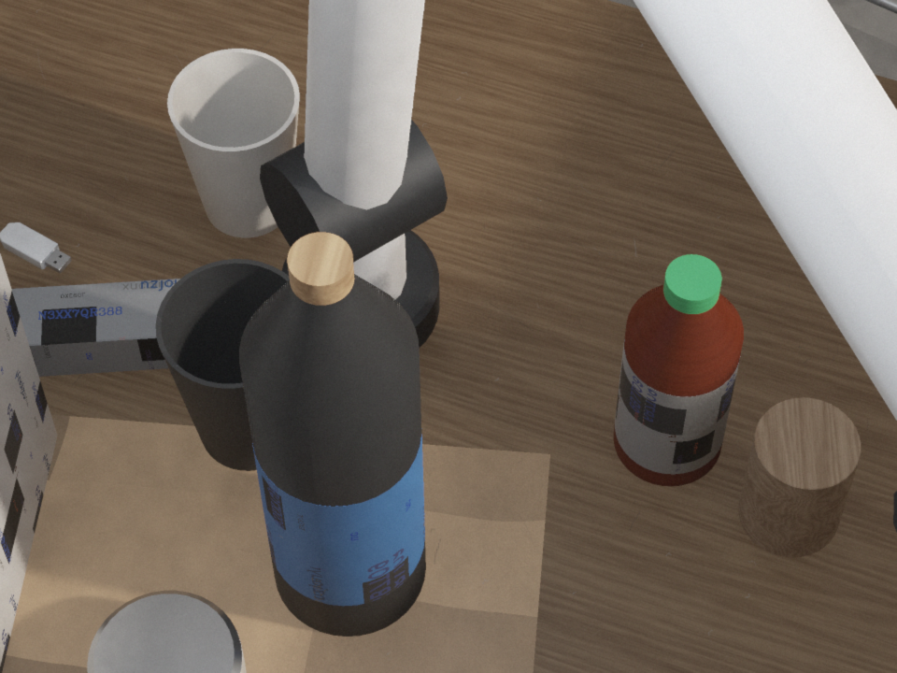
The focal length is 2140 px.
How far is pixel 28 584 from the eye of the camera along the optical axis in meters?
1.233

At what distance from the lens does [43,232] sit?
4.496 feet

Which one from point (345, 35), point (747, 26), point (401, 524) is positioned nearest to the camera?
point (747, 26)

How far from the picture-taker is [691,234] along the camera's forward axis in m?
1.367

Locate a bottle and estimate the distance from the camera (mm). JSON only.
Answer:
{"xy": [337, 442], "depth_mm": 1030}

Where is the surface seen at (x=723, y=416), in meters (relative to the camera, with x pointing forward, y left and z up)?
(1.225, -0.158, -0.046)

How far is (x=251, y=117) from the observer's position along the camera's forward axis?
1356 mm

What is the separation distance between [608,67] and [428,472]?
335 mm

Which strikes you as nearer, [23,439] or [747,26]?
[747,26]

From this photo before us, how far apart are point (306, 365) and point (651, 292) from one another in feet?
0.845

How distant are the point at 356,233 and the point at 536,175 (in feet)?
0.741

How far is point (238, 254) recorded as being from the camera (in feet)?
4.462

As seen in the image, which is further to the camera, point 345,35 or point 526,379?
point 526,379

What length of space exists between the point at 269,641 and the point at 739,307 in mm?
364

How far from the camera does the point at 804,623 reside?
3.996 feet

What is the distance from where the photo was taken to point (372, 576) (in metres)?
1.157

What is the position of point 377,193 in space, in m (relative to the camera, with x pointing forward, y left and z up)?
(1.188, 0.040, 0.079)

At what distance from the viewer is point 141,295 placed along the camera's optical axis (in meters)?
1.299
